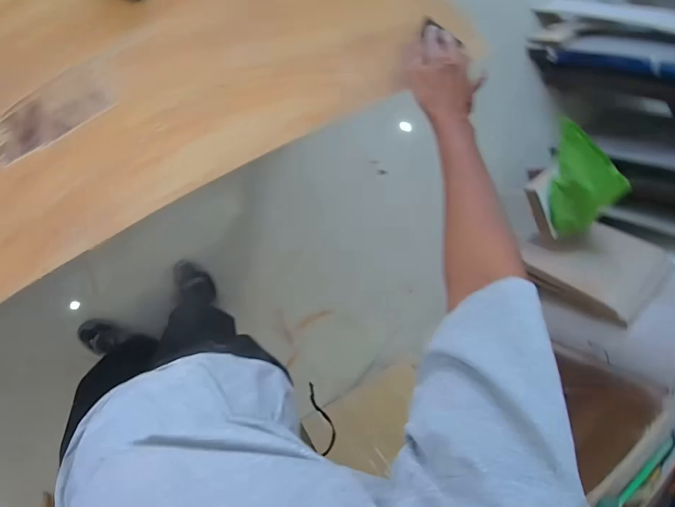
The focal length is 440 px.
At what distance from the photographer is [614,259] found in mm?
1226

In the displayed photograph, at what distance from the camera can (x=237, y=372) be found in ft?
1.625

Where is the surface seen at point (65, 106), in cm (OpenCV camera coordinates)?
(-32.0, -19.2, 44.5)

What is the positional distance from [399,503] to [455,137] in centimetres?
38.6

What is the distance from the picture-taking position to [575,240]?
1.330 metres

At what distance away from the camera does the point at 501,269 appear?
393 mm

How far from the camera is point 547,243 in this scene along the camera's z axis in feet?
4.552

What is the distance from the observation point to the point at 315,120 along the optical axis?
1.770 feet

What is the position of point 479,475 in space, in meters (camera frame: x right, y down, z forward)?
(0.089, 0.120, 0.219)

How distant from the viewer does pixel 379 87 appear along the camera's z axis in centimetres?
57.5

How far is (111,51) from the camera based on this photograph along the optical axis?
45.6 cm

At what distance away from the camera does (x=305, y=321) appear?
1.409m

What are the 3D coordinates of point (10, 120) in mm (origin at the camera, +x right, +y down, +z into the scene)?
(-399, -184, 426)
